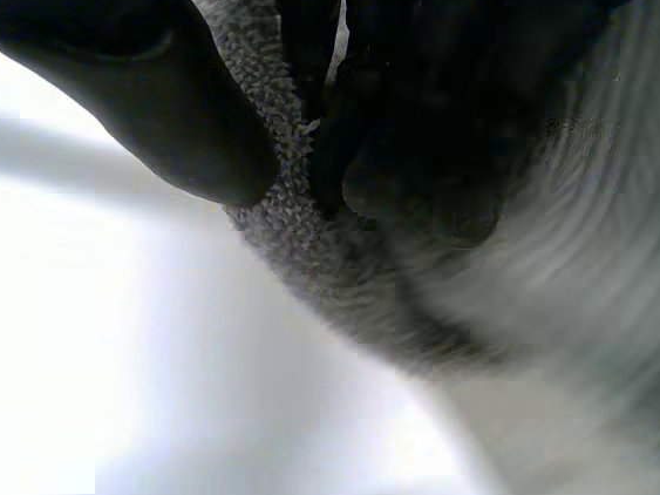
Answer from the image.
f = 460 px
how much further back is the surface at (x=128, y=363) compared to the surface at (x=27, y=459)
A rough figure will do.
roughly 3 inches
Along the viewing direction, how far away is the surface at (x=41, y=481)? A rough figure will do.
roughly 13 inches
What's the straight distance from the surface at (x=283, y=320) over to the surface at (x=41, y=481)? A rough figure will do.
roughly 11 inches
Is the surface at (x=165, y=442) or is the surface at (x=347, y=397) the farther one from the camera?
the surface at (x=347, y=397)
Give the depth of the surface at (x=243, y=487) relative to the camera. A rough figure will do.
roughly 15 inches
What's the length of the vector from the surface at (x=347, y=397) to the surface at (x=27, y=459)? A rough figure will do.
roughly 13 inches
